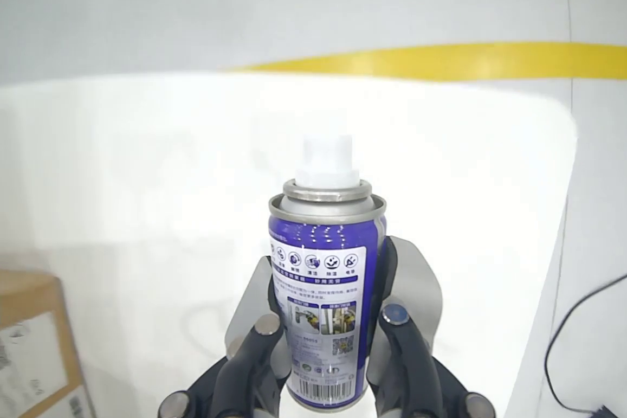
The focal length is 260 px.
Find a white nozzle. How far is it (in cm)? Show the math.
Location: (326, 168)
Opposite edges: (326, 137), (327, 188)
Span in the image = √((327 − 326)² + (188 − 137)²) = 51 px
True span ≈ 1.7 cm
Distance = focal length × true span / span in the image = 260 × 1.7 / 51 = 8.7 cm
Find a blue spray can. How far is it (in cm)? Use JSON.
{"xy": [326, 219], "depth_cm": 8.3}
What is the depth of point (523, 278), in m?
0.189
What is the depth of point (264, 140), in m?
0.179
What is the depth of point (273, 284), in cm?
10.7
